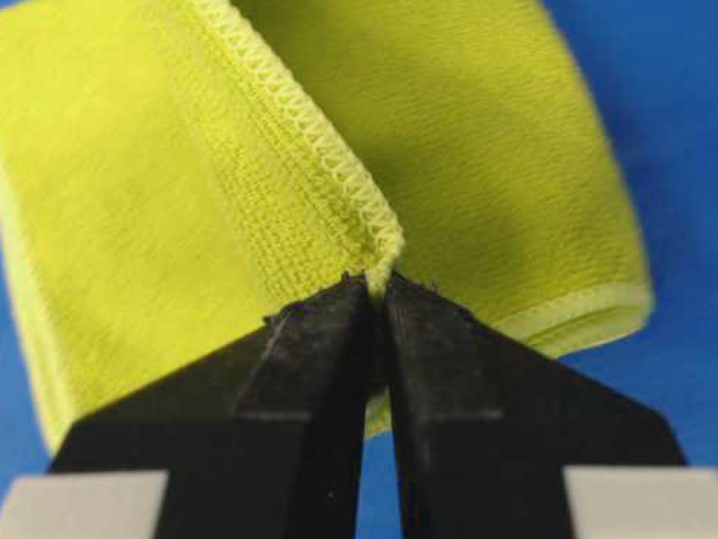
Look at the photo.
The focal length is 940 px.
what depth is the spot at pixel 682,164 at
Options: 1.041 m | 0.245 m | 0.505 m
0.245 m
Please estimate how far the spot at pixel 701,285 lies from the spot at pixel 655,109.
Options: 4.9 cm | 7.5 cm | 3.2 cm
4.9 cm
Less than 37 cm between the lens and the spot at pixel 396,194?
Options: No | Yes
Yes
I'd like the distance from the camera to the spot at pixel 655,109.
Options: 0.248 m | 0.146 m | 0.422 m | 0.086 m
0.248 m
